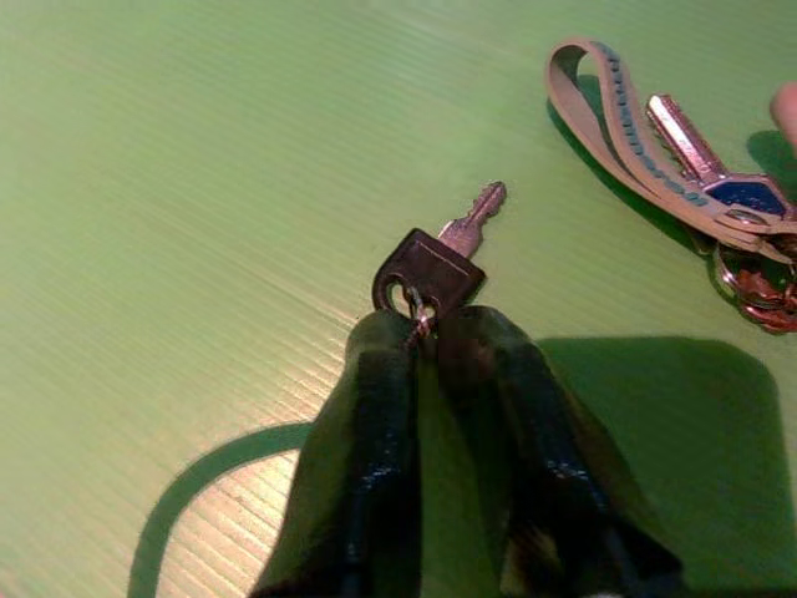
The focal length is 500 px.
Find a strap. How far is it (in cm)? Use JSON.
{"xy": [631, 155], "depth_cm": 10.7}
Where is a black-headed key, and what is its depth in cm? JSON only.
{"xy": [427, 264], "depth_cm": 12.1}
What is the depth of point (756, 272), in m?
0.104
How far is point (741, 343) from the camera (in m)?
0.104
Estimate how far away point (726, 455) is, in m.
0.097
